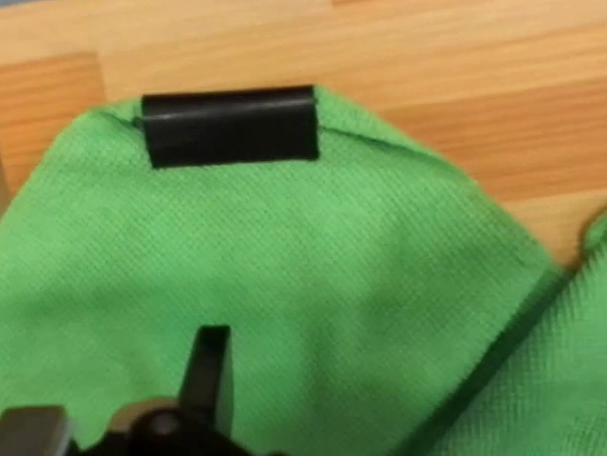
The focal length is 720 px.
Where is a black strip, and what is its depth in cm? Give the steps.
Position in the image: (231, 126)
Edges: (144, 132), (317, 122)
Size in the image = sqrt((317 - 144)^2 + (132 - 122)^2) = 173 px
True size ≈ 5.1 cm
Distance = focal length * true size / size in the image = 720 * 5.1 / 173 = 21.2 cm
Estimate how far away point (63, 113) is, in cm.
22.1
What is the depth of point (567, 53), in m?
0.204
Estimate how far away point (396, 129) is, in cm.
21.0
